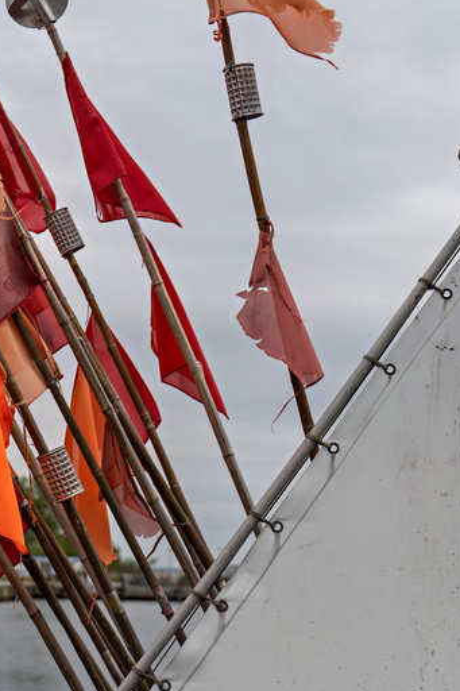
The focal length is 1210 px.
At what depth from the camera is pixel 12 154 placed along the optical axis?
7.99 m

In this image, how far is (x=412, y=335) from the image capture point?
5301 millimetres

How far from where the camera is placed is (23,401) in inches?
279

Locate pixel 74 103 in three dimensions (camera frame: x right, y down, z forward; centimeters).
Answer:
(-100, -155, 785)

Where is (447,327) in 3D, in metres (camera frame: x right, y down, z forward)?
(0.92, -0.07, 5.28)

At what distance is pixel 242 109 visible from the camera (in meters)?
6.60

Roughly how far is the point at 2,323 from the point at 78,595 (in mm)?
1707

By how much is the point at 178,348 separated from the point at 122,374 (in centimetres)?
41

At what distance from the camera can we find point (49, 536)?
6.77 metres

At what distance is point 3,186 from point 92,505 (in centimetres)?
224

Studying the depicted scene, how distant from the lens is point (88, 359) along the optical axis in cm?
697

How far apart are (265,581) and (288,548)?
0.17 m

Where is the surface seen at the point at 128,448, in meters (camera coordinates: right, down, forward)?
(-0.59, 0.60, 7.00)

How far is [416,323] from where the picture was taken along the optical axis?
5310mm

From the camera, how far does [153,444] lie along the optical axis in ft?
25.8

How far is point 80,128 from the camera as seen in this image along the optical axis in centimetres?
781
